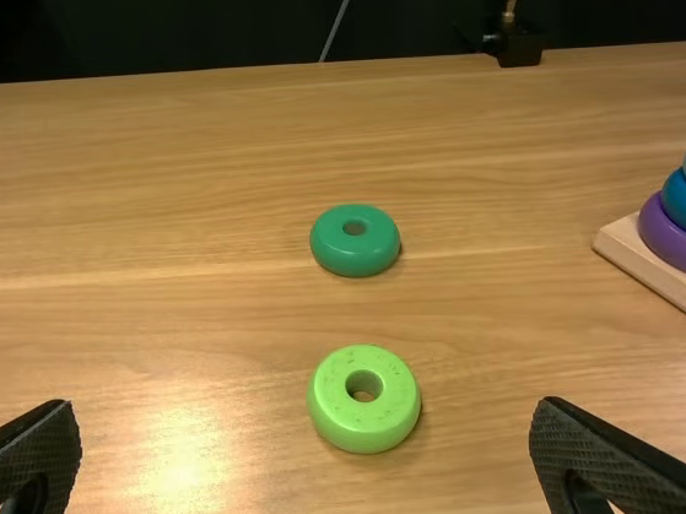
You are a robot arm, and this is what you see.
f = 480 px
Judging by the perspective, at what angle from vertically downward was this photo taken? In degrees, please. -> 48
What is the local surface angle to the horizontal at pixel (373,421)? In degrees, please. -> 4
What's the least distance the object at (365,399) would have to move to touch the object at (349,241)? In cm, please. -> 6.7
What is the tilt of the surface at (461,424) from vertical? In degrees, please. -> 90
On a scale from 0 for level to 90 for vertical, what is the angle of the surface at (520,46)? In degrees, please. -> 82
